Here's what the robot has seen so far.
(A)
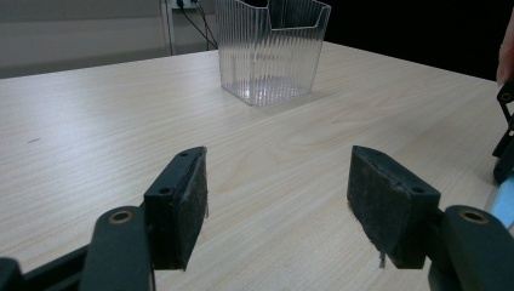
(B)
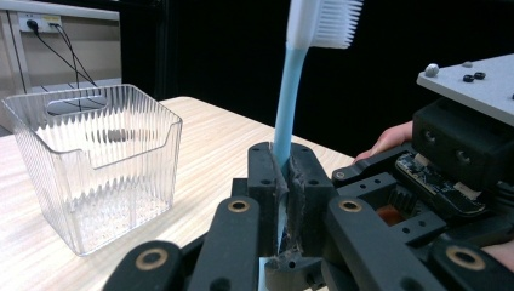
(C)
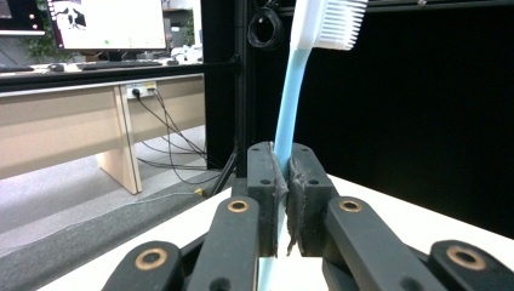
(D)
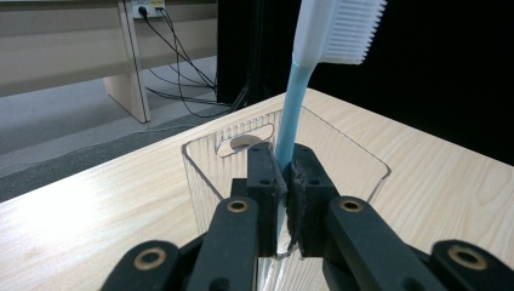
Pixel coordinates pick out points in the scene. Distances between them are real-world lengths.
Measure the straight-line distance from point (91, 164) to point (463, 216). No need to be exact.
About 147 cm apart.
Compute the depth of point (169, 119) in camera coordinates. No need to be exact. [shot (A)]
I'd say 27 cm.
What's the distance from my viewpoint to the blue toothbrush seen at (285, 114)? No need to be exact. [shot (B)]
I'd say 9 cm.
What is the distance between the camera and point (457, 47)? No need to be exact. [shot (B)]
77 cm, roughly.
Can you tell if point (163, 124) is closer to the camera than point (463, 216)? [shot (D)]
no
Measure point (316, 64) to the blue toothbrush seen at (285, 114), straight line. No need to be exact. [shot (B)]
About 99 cm, straight-line.
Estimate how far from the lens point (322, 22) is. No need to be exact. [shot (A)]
About 30 cm from the camera.
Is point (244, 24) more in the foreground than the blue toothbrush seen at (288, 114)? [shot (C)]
no
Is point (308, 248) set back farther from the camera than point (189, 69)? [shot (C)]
no
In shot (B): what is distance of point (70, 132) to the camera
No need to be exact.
The depth is 25 cm.
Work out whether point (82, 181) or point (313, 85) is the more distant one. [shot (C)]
Point (82, 181) is farther.
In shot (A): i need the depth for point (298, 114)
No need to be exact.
Somewhere near 30 cm.
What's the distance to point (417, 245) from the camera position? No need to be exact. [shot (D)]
Depth: 25 cm.
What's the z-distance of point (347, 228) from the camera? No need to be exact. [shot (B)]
I'd estimate 6 cm.
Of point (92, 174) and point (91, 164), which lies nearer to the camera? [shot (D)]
point (92, 174)
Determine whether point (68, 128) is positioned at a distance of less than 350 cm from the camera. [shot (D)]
yes
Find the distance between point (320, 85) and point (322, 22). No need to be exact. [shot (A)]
They're about 10 cm apart.
